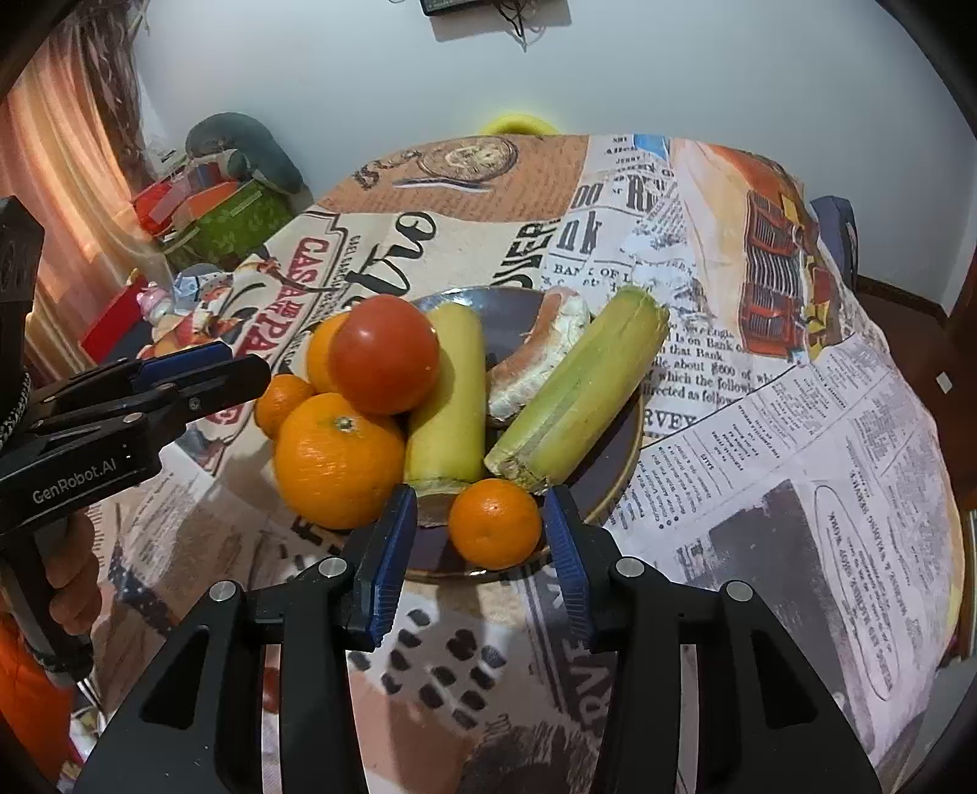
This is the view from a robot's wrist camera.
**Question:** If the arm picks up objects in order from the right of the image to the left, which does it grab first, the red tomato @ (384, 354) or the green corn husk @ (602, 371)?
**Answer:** The green corn husk

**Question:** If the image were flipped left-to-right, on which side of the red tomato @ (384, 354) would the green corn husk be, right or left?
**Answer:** Left

